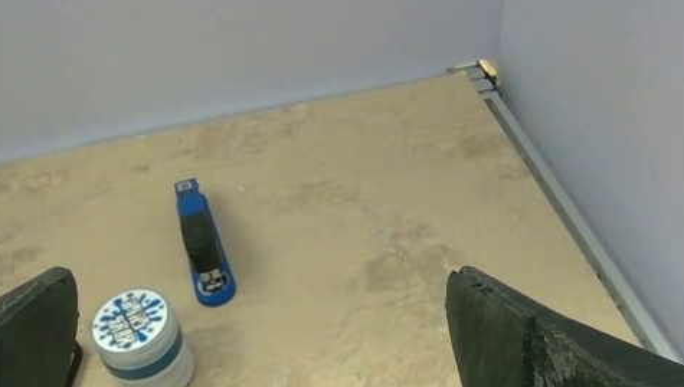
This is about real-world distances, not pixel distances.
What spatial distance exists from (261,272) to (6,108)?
41.9 cm

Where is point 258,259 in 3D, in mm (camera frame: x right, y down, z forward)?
(-79, 62, 577)

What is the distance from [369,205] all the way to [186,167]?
22.0 cm

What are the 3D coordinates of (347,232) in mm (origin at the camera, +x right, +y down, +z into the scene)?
(4, 37, 593)

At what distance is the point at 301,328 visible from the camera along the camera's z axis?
1.680ft

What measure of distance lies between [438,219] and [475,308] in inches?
18.27

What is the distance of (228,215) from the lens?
62.7 cm

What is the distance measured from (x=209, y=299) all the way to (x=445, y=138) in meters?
0.308

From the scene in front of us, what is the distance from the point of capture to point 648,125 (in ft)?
1.601

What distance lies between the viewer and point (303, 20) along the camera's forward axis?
2.401ft

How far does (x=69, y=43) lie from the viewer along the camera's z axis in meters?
0.697

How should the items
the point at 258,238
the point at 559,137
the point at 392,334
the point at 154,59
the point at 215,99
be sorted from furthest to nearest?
the point at 215,99
the point at 154,59
the point at 559,137
the point at 258,238
the point at 392,334

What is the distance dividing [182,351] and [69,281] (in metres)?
0.344

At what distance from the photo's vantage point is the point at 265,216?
621mm

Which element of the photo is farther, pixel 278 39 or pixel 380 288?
pixel 278 39

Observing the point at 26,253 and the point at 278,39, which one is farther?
the point at 278,39

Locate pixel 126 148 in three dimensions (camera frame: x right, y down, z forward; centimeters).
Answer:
(-26.4, -5.5, 74.0)

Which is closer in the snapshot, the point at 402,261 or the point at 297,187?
the point at 402,261

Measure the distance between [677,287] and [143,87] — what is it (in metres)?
0.589

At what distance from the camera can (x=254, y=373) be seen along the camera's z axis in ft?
1.584

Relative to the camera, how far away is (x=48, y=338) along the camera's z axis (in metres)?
0.120

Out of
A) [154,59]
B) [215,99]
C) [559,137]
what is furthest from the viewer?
[215,99]

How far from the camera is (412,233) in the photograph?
582 mm
